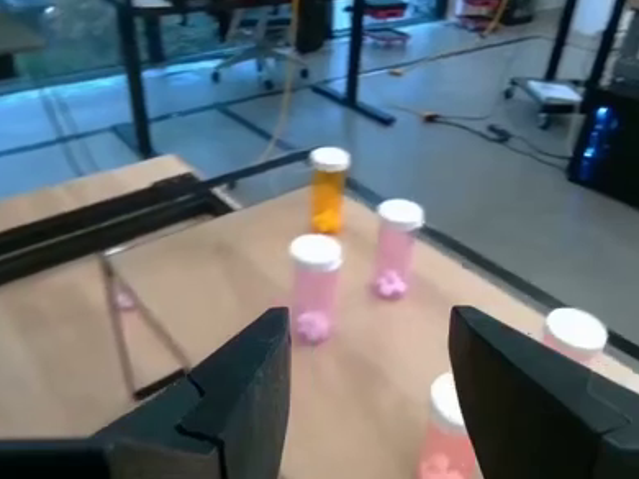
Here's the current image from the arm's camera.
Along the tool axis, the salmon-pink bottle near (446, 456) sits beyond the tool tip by 2.8 inches.
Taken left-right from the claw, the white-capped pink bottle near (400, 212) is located 1.3 inches to the right.
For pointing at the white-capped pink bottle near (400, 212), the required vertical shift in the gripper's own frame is down.
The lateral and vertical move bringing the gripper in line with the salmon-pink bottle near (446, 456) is 1.5 inches to the right and 4.0 inches down.
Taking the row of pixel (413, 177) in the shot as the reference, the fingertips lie below it.
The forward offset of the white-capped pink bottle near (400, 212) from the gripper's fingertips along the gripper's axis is 8.1 inches.
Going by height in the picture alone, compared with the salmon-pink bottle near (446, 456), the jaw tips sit higher.
